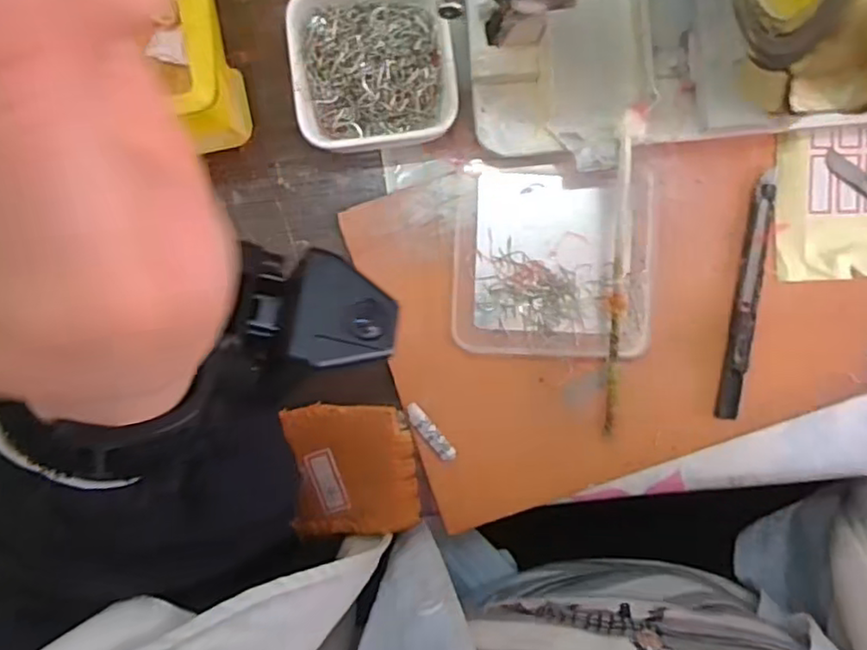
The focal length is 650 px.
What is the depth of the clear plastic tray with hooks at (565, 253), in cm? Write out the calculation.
Edges: (452, 260), (653, 260)
Actual size parallel to the image plane ≈ 10.7 cm
Size in the image = 653 - 452 = 201 px
Distance = focal length · actual size / size in the image = 650 · 10.7 / 201 = 34.6 cm
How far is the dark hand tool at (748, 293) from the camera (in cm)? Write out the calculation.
Edges: (770, 168), (725, 420)
Actual size parallel to the image plane ≈ 13.7 cm
Size in the image = √((770 - 725)² + (420 - 168)²) = 256 px
Distance = focal length · actual size / size in the image = 650 · 13.7 / 256 = 34.8 cm
